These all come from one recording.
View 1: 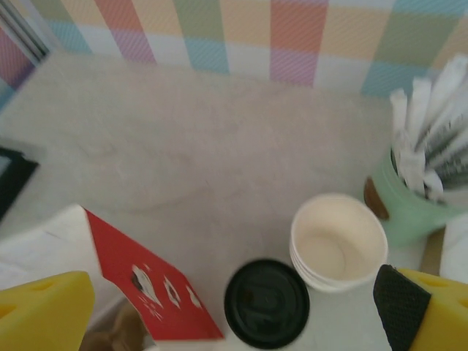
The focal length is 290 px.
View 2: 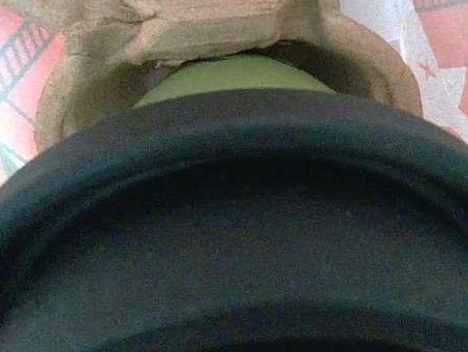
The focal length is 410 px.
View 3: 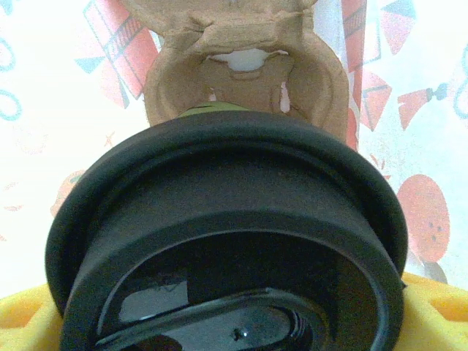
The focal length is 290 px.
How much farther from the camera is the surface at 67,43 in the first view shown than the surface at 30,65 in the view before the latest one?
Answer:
53 centimetres.
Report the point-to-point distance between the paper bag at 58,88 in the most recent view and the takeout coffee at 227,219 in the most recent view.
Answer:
19 centimetres.
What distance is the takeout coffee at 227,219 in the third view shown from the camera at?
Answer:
5 centimetres.
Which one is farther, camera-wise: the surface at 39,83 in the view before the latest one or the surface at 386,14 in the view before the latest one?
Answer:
The surface at 39,83 in the view before the latest one.
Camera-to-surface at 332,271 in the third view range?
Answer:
6 centimetres.
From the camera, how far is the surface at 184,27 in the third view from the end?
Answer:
54 centimetres.
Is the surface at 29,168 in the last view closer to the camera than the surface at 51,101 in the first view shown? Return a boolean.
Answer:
True
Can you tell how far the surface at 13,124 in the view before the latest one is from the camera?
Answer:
17 centimetres.
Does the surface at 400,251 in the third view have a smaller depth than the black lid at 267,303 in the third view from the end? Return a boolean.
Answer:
True
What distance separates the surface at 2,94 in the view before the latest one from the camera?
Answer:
16 centimetres.
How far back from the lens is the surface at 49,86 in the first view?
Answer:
66 centimetres.
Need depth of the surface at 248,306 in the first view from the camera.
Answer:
29 centimetres.
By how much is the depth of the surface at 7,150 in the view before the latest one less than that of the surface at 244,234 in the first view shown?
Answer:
27 centimetres.
